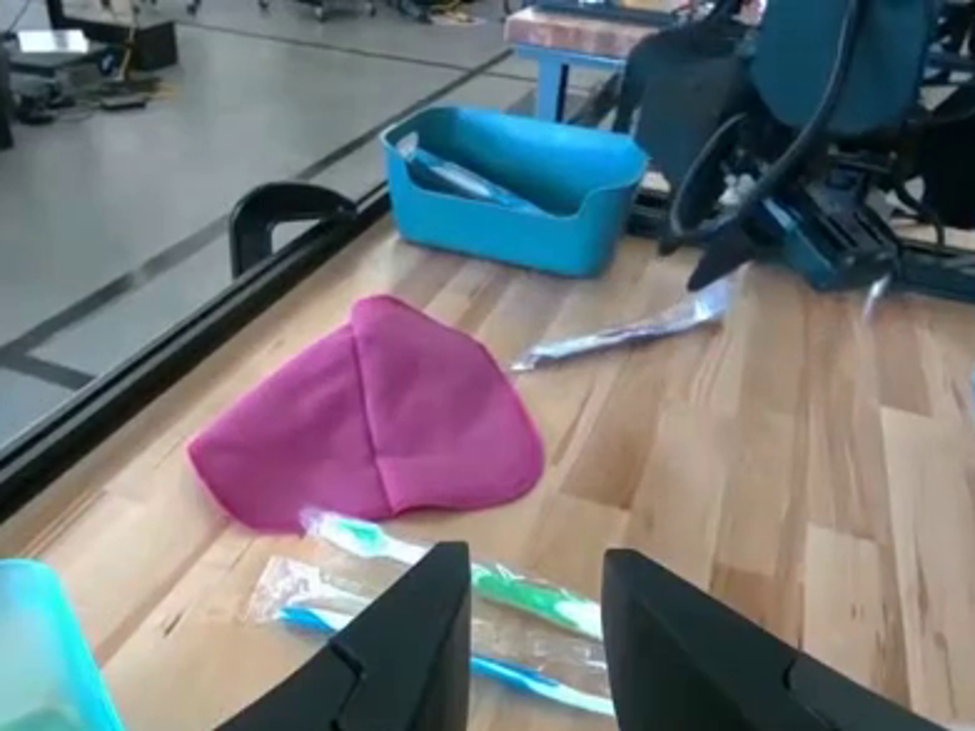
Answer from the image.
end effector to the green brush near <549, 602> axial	8 inches
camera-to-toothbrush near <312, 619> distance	13 inches
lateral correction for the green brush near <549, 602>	Right by 1 inch
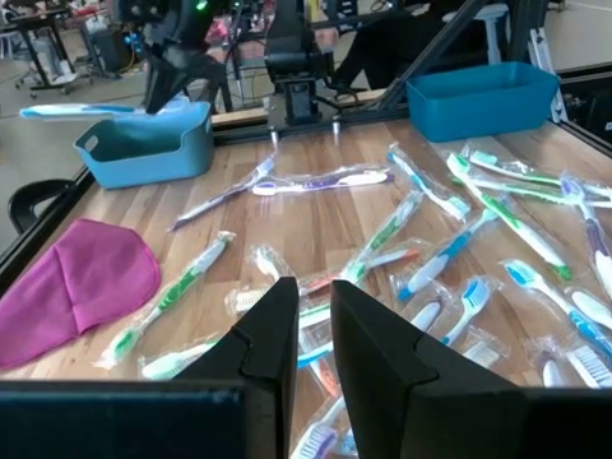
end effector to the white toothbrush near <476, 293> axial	8 inches
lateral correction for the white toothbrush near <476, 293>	Right by 6 inches
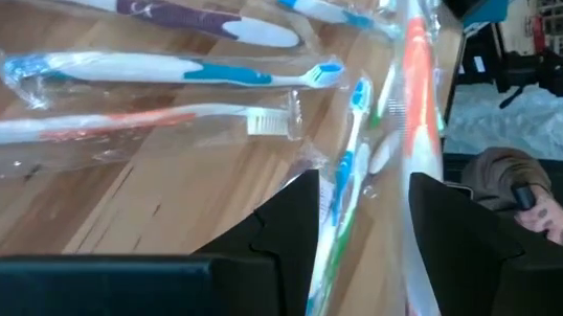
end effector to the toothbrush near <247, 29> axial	4 inches
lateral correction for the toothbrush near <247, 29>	Left by 2 inches
